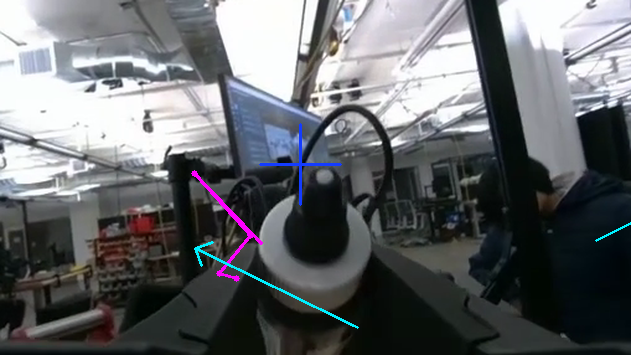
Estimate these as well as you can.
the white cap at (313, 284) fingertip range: 0.5 inches
